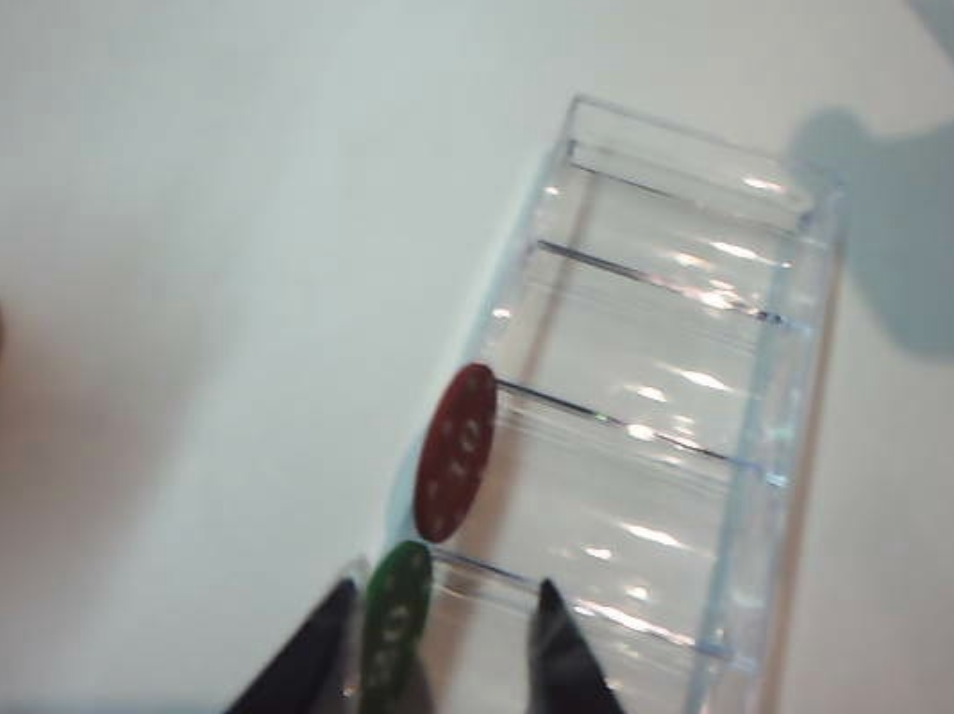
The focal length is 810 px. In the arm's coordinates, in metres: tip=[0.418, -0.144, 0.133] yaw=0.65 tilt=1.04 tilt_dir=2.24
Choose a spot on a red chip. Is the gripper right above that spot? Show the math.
Red chip: pixel (460, 438)
Going straight down, the gripper lands at: (482, 683)
Offset right in the picture ≈ -0.005 m
Offset up in the picture ≈ 0.043 m
Picture right, in the arm's axes = (cos(yaw), sin(yaw)) = (cos(0.65), sin(0.65)) = (0.796, 0.605)
Picture up, in the arm's axes = (-sin(yaw), cos(yaw)) = (-0.605, 0.796)
Move = offset right × picture right + offset up × picture up = -0.005 × (0.796, 0.605) + 0.043 × (-0.605, 0.796) = (-0.030, 0.031) m
New position = tip + move = (0.418, -0.144) + (-0.030, 0.031) = (0.388, -0.113) m
Length of the move = √((-0.030)² + 0.031²) = 0.043 m
Lined up (within 0.02 m)? 0.043 ≥ 0.02, so no
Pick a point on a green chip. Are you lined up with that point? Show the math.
Green chip: pixel (399, 581)
Going straight down, the gripper lands at: (482, 683)
Offset right in the picture ≈ -0.015 m
Offset up in the picture ≈ 0.015 m
Picture right, in the arm's axes = (cos(yaw), sin(yaw)) = (cos(0.65), sin(0.65)) = (0.796, 0.605)
Picture up, in the arm's axes = (-sin(yaw), cos(yaw)) = (-0.605, 0.796)
Move = offset right × picture right + offset up × picture up = -0.015 × (0.796, 0.605) + 0.015 × (-0.605, 0.796) = (-0.021, 0.003) m
New position = tip + move = (0.418, -0.144) + (-0.021, 0.003) = (0.397, -0.141) m
Length of the move = √((-0.021)² + 0.003²) = 0.021 m
Lined up (within 0.02 m)? 0.021 ≥ 0.02, so no
